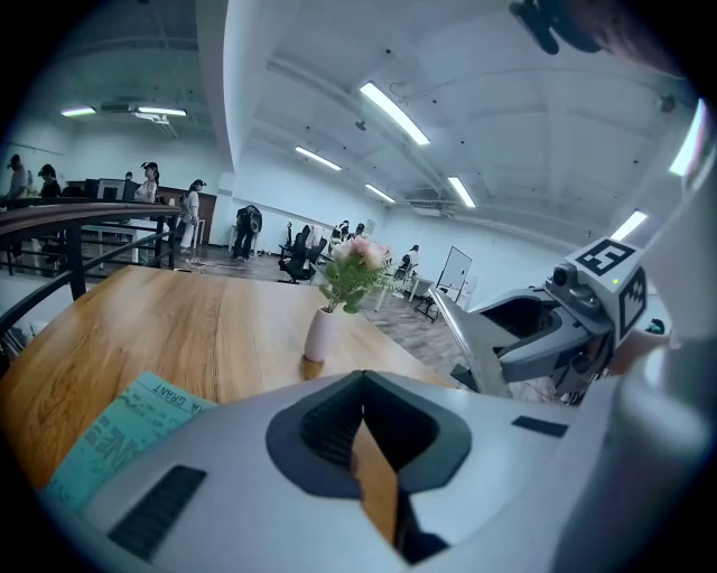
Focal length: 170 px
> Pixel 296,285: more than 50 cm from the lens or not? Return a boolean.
true
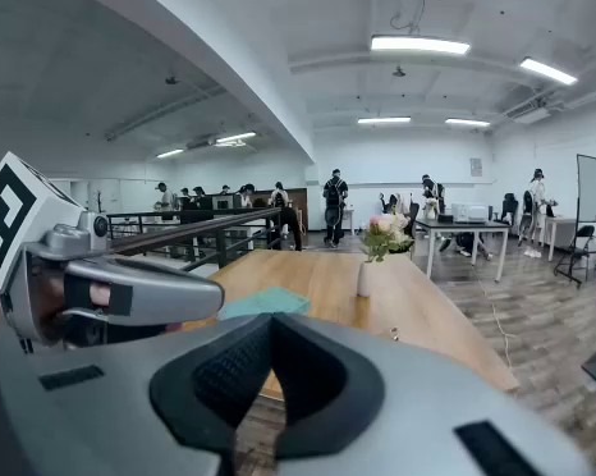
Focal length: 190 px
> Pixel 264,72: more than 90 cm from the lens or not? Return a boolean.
true
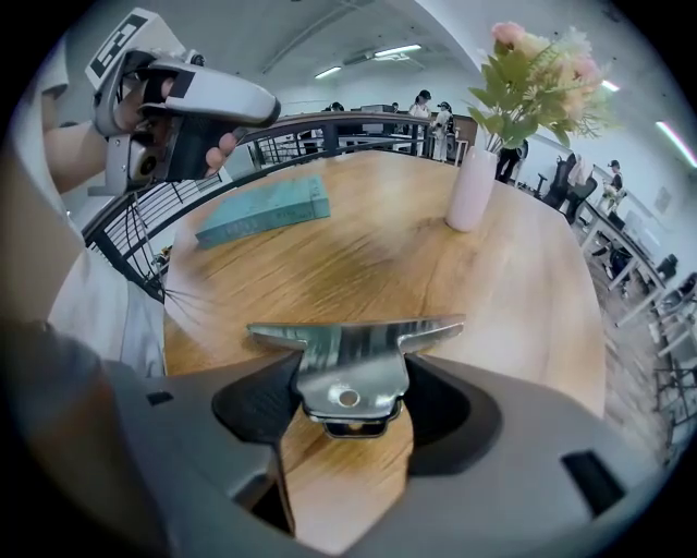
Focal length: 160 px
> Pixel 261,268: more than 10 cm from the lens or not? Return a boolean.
true
